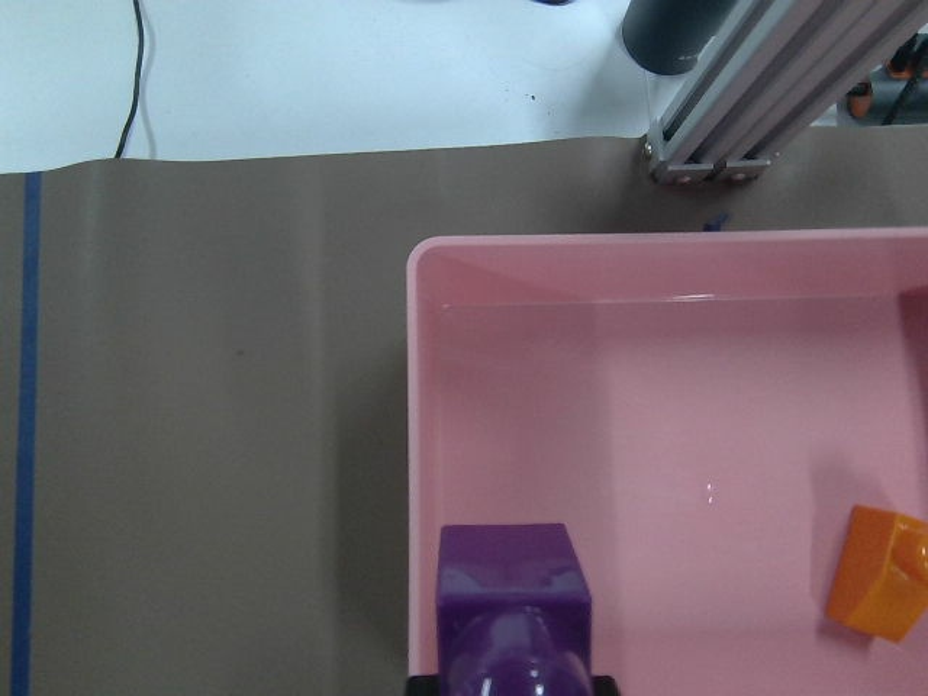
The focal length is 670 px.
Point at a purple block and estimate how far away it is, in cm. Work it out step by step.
Pixel: (514, 593)
Edge pixels: (437, 609), (590, 609)
Apparent size = 590 - 437 = 153 px
Actual size ≈ 3.0 cm
Distance = focal length × actual size / apparent size = 670 × 3.0 / 153 = 13.1 cm
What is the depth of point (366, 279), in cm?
40.0
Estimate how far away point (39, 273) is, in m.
0.394
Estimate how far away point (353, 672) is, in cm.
37.3
